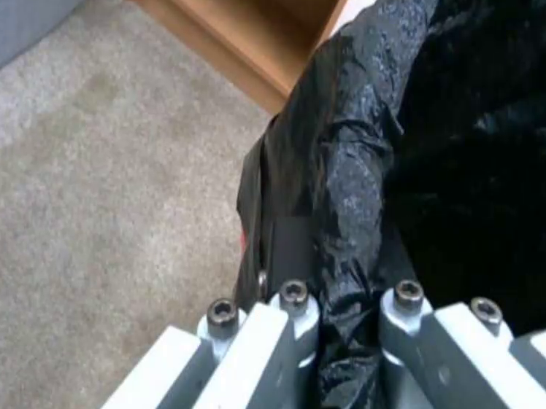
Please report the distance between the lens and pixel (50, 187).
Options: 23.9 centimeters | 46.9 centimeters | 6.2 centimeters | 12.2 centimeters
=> 46.9 centimeters
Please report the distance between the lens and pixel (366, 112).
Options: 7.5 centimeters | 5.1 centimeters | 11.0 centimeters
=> 11.0 centimeters
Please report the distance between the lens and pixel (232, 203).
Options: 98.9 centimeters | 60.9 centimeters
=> 60.9 centimeters
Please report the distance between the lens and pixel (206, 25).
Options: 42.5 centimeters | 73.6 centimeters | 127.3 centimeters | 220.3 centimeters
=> 73.6 centimeters
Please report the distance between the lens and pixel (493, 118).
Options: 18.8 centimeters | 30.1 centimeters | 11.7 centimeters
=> 18.8 centimeters
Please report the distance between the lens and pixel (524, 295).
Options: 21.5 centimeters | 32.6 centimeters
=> 21.5 centimeters
